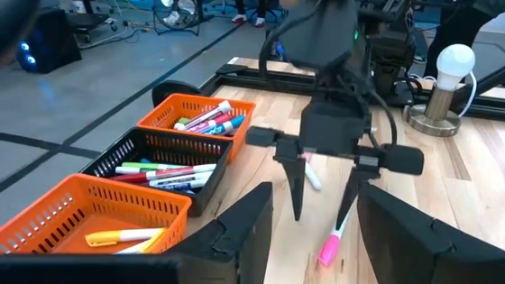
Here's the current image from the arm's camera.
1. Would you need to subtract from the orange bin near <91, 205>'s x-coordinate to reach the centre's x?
no
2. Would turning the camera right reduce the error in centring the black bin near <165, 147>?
no
